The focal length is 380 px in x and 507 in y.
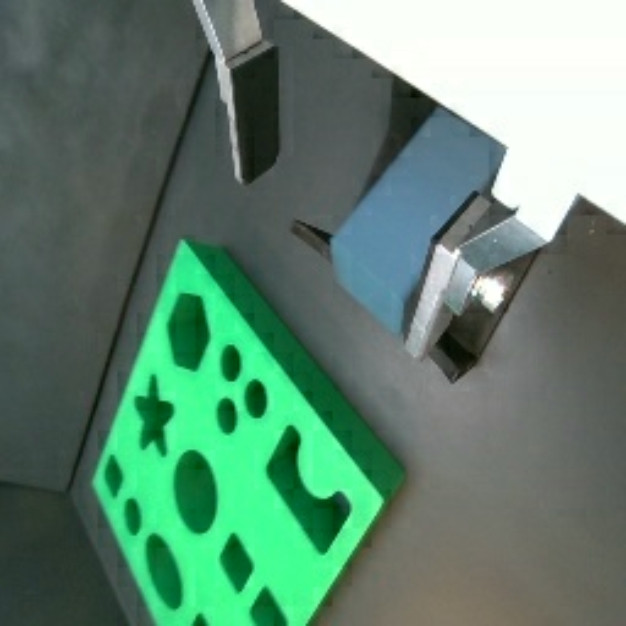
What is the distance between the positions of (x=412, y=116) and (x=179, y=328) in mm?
237

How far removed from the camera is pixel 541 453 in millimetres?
236

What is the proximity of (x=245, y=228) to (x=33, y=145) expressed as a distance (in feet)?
0.731

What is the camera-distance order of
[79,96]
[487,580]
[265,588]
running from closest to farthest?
[487,580], [265,588], [79,96]

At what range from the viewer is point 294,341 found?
12.75 inches

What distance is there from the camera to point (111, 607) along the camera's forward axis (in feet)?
1.468

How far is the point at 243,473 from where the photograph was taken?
0.296m

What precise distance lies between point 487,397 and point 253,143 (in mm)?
195

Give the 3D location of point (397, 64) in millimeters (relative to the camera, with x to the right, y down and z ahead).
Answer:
(19, -40, 80)

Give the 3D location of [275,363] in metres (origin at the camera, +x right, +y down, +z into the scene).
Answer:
(-0.022, 0.026, 0.281)

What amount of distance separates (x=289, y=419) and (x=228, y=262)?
5.46 inches

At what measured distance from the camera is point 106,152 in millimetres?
389

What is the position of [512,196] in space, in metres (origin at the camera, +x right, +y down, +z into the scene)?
(0.050, -0.021, 0.091)

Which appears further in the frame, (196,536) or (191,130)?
(191,130)

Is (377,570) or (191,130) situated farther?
(191,130)

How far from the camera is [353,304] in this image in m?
0.303

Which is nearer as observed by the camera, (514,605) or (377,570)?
(514,605)

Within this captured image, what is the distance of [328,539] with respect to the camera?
0.904ft

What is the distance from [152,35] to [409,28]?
369 millimetres

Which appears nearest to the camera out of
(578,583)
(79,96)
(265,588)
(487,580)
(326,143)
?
(578,583)

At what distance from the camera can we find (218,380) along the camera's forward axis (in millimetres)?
309

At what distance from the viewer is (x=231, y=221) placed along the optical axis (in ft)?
1.210

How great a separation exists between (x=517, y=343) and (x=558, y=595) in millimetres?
117
